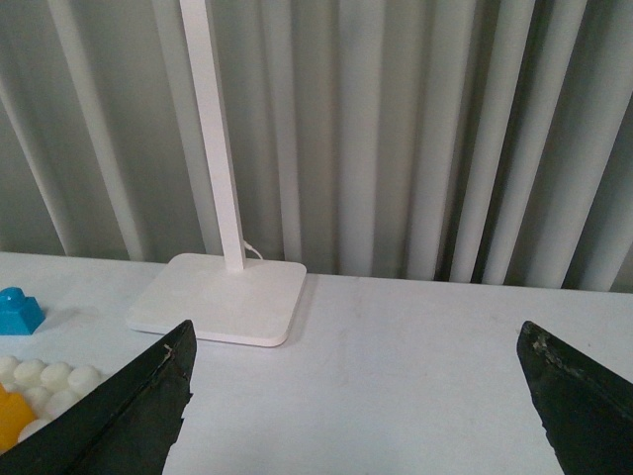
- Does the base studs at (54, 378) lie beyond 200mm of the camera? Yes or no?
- yes
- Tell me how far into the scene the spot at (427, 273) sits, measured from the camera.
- 588mm
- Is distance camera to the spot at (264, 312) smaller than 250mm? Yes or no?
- no
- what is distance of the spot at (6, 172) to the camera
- 599mm
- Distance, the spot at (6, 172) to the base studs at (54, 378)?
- 398mm
